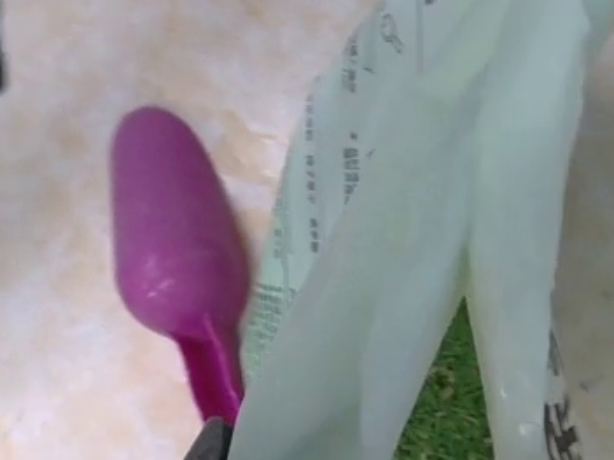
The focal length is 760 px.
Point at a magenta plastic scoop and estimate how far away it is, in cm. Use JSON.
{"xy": [175, 231], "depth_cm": 33.6}
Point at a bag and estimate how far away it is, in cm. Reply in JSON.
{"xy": [432, 140], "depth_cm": 10.6}
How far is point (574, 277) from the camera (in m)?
0.312
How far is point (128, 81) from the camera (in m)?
0.386
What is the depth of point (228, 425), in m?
0.140
